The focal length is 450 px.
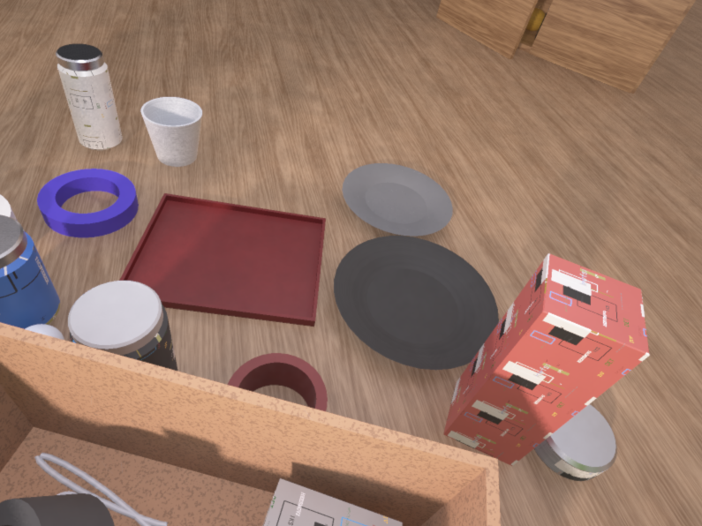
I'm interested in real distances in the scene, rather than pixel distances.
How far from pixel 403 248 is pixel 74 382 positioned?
0.440m

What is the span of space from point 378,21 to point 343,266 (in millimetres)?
1042

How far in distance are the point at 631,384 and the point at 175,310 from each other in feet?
1.902

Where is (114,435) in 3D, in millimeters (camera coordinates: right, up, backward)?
(-204, -149, -386)

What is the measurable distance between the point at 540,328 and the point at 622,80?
4.232 ft

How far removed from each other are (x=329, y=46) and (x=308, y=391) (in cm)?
97.0

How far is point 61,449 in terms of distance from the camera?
0.404 metres

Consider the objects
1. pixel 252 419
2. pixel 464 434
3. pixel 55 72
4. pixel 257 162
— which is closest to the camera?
pixel 252 419

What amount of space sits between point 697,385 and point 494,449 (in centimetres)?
33.9

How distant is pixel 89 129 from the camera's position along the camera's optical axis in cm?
66.8

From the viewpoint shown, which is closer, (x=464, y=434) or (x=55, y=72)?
(x=464, y=434)

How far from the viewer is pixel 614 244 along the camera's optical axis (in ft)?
2.556

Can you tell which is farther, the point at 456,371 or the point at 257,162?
the point at 257,162

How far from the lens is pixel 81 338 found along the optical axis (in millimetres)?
336

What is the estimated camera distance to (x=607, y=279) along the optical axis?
0.361 metres

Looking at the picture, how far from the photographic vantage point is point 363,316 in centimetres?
56.1

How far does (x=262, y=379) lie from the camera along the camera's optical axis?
47.1 cm

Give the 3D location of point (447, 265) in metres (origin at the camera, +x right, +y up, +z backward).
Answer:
(0.139, -0.003, -0.644)

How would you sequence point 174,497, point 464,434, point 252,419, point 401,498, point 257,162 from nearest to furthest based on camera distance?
1. point 252,419
2. point 401,498
3. point 174,497
4. point 464,434
5. point 257,162

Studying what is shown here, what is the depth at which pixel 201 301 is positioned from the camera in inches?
21.26

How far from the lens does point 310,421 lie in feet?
0.961

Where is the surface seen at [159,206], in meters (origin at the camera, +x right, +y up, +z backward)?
(-0.268, 0.079, -0.625)
